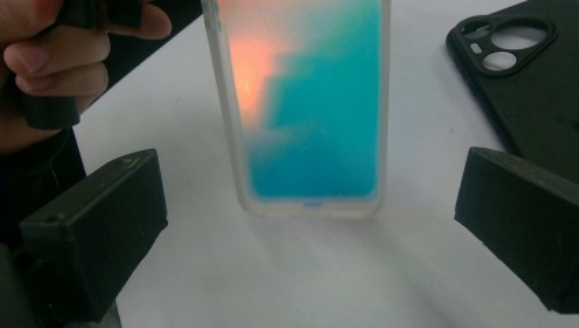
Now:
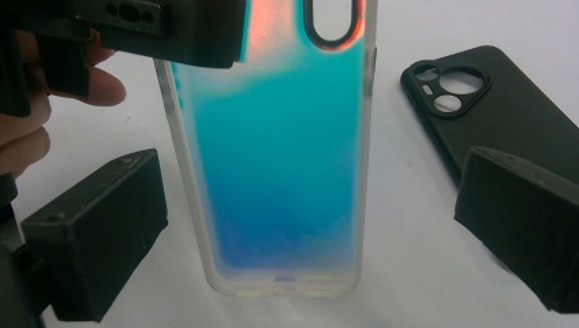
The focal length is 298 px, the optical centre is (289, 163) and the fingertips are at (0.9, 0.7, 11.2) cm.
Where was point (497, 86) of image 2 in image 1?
[564, 37]
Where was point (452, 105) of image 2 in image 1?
[505, 63]
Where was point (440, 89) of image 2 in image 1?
[491, 46]
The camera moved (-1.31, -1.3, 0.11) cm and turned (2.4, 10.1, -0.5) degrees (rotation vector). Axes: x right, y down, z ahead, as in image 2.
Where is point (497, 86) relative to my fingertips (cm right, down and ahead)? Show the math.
Same point in image 1: (564, 37)
Lens distortion: small
Corrected for the turn = (564, 37) rotated by (-2.4, -10.1, 0.5) degrees = (477, 68)
Disparity in x = 477 - 497 = -20 px
Pixels from centre = 477 - 289 = 188 px
Depth = (focal length · move right - pixels from centre · move ahead) / disparity = (298 · (-1.31) - 188 · 0.11) / (-20) = (-390.38 - 20.68) / (-20) = -411.06 / (-20) = 20.6 cm
Right of the camera ≈ 14.6 cm
Down from the camera ≈ -5.4 cm
From the fingertips = (right, down, depth) - fingertips = (14.6, -5.4, 20.6) - (0.9, 0.7, 11.2) = (13.7, -6.1, 9.4) cm
Between the fingers? no
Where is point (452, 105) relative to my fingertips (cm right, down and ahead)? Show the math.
Same point in image 1: (505, 63)
Lens distortion: small
Corrected for the turn = (505, 63) rotated by (-2.4, -10.1, 0.5) degrees = (432, 87)
Disparity in x = 432 - 452 = -20 px
Pixels from centre = 432 - 289 = 143 px
Depth = (focal length · move right - pixels from centre · move ahead) / disparity = (298 · (-1.31) - 143 · 0.11) / (-20) = (-390.38 - 15.73) / (-20) = -406.11 / (-20) = 20.3 cm
Right of the camera = (x - centre x) · depth / focal length = (452 - 289) · 20.3 / 298 = 11.1 cm
Down from the camera = (y - centre y) · depth / focal length = (105 - 163) · 20.3 / 298 = -4.0 cm
From the fingertips = (right, down, depth) - fingertips = (11.1, -4.0, 20.3) - (0.9, 0.7, 11.2) = (10.2, -4.7, 9.1) cm
Between the fingers? no
